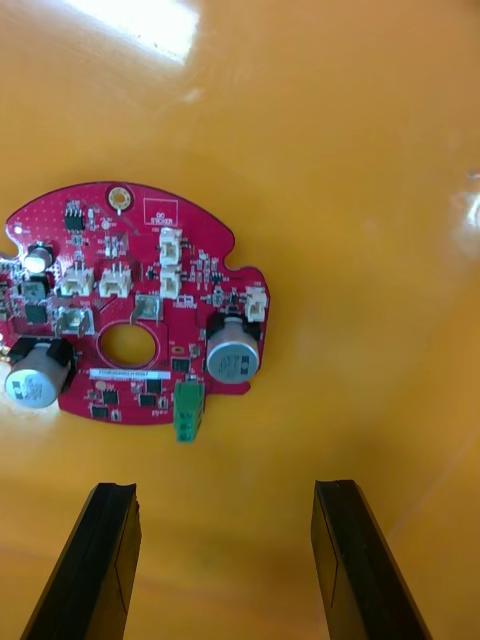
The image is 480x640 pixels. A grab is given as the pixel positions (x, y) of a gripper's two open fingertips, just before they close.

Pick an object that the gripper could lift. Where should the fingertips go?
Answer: [[171, 328], [298, 327]]

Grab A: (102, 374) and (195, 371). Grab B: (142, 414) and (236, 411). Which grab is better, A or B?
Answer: B

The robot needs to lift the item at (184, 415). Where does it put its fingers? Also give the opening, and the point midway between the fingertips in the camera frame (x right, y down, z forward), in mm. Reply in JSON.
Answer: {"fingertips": [[144, 406], [232, 407]], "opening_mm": 32, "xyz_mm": [-15, 35, 142]}

